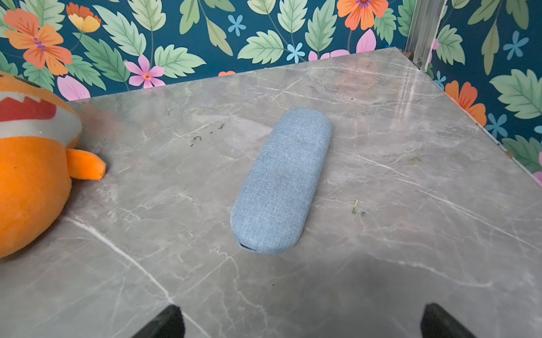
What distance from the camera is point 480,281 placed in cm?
16.2

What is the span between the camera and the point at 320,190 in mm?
234

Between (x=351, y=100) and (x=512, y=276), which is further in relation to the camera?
(x=351, y=100)

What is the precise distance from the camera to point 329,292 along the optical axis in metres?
0.171

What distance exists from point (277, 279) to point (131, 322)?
0.359 feet

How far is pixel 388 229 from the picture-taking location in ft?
0.648

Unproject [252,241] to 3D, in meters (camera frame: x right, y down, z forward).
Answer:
(-0.013, 0.052, 0.182)

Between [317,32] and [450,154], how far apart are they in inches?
10.21

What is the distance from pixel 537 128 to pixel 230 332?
0.385 m

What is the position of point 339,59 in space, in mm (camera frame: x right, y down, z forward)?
(120, -174, 416)

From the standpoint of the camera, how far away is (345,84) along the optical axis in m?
0.377

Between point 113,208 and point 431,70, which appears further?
point 431,70

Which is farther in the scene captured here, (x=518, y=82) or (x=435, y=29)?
(x=435, y=29)

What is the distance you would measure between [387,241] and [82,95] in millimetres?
490

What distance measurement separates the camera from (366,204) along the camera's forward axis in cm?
21.6

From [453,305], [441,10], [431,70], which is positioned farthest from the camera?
[431,70]

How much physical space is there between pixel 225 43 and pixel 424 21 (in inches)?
12.40

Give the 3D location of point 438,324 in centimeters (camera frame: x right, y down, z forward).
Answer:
(5.5, 4.7, 7.2)

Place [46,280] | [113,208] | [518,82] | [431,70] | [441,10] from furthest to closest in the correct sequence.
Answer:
[431,70] → [441,10] → [518,82] → [113,208] → [46,280]

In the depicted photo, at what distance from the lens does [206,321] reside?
0.172m

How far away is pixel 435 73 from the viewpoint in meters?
0.399

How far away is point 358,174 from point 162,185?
0.208m

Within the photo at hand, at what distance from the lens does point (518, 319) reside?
143 mm
